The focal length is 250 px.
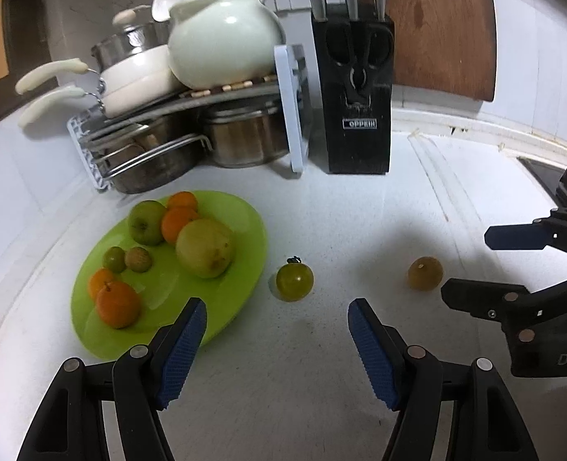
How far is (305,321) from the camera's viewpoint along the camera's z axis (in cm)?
17.5

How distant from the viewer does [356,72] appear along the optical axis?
22.9 cm

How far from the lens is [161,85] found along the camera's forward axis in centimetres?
29.6

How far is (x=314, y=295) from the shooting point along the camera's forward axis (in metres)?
0.191

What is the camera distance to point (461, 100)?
1.149 feet

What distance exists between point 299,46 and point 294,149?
163 mm

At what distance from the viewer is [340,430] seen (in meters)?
0.112

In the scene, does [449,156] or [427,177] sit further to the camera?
[449,156]

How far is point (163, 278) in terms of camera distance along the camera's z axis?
0.218 m

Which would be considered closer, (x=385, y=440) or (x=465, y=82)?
(x=385, y=440)

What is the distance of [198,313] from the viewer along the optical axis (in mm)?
104

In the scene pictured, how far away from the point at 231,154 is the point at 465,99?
451 mm

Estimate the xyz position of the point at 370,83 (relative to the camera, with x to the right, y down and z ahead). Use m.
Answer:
(0.096, -0.162, 0.233)

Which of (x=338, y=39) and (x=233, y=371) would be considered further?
(x=338, y=39)

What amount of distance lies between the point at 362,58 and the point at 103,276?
333mm

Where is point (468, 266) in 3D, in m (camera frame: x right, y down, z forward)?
(0.168, 0.032, 0.184)

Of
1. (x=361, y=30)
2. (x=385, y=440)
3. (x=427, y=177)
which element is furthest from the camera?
(x=427, y=177)

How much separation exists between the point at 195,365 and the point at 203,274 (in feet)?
0.235

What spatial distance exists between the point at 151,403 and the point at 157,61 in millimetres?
404

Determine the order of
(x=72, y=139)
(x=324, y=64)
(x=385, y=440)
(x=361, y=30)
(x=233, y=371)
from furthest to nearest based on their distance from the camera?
(x=72, y=139)
(x=324, y=64)
(x=361, y=30)
(x=233, y=371)
(x=385, y=440)

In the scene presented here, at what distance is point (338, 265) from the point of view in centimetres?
21.1

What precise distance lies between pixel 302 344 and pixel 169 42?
1.173 feet

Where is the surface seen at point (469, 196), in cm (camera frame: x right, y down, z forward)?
(23.6, -4.4, 25.7)
